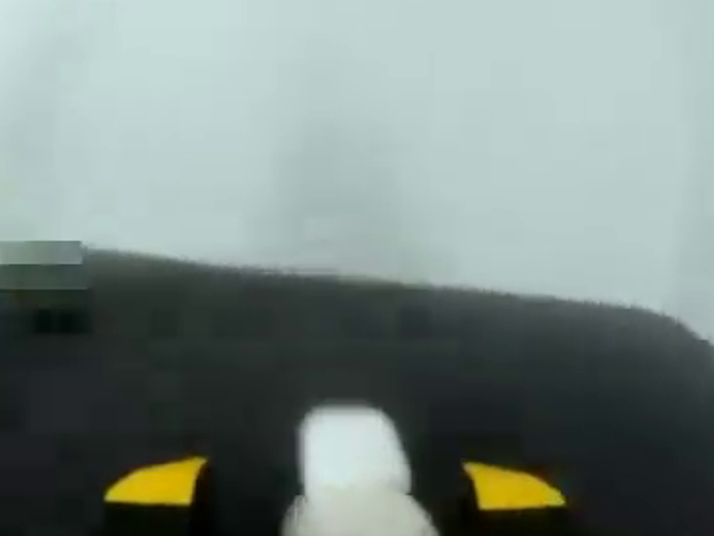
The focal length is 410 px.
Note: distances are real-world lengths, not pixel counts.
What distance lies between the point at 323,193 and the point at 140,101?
1.319 ft

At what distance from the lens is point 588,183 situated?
49.5cm

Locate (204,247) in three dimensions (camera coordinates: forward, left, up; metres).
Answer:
(0.658, 0.256, 0.035)

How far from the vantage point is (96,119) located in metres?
0.669

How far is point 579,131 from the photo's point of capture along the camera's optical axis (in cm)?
48.3

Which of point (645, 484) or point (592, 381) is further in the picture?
point (592, 381)

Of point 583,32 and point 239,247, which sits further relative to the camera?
point 239,247

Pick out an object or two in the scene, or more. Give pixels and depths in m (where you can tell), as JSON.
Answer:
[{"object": "small white case", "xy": [354, 449]}, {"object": "dark tabletop", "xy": [627, 395], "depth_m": 0.233}]

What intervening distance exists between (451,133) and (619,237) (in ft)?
0.928

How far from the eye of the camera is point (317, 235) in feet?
1.985

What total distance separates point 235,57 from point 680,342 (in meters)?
0.738

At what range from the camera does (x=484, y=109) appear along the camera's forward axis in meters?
0.511

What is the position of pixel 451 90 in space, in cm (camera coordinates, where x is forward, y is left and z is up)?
(51.6, -13.0, 24.3)

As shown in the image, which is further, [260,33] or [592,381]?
[260,33]

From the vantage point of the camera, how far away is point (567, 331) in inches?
15.29

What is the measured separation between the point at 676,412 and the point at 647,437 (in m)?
0.060

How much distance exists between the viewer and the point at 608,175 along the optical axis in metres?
0.485

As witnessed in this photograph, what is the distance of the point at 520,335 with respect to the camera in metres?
0.368
